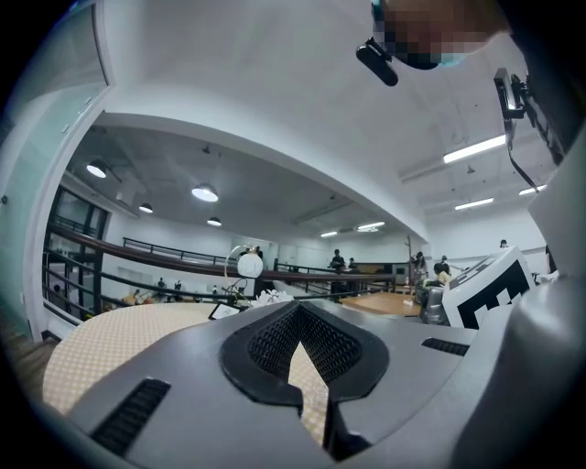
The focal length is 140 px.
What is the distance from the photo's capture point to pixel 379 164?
2499 millimetres

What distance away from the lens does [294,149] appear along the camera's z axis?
54.62 inches

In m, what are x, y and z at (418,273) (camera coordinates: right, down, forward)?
(2.647, 0.878, 2.359)

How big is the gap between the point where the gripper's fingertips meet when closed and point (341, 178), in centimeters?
187.5

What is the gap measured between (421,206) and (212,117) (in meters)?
5.978

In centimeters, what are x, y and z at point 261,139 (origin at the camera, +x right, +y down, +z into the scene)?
(-34.5, -92.3, 119.8)

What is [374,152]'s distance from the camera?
97.44 inches

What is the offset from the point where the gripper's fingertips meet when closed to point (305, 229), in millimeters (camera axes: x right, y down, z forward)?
(374, -201, 5758)

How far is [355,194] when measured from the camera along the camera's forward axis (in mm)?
1897

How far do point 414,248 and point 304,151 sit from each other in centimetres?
509.2

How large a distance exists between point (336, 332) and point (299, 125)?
204.2 centimetres

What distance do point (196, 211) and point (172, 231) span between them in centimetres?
118.3

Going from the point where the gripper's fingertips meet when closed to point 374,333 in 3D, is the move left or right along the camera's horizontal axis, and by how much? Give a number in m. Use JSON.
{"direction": "right", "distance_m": 0.032}

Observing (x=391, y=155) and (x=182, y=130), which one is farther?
(x=391, y=155)

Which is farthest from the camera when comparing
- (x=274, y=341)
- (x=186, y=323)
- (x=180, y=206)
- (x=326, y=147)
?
(x=180, y=206)

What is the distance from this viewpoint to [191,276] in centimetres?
418.8

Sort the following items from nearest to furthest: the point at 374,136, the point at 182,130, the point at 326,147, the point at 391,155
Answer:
the point at 182,130 < the point at 326,147 < the point at 374,136 < the point at 391,155

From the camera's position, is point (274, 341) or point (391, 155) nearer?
point (274, 341)

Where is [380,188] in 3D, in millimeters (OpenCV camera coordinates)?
(1573, -839, 2303)

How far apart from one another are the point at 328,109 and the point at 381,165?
1.585 meters

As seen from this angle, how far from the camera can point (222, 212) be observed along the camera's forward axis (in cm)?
462.3

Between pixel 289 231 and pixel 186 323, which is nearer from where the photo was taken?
pixel 186 323

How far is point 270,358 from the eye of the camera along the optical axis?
0.063 metres

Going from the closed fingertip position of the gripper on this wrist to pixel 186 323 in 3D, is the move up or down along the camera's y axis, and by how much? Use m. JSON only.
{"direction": "down", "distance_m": 0.326}

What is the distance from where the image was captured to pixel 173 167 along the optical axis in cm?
265.3

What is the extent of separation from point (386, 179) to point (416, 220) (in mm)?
1882

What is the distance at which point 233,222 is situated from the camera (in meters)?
4.869
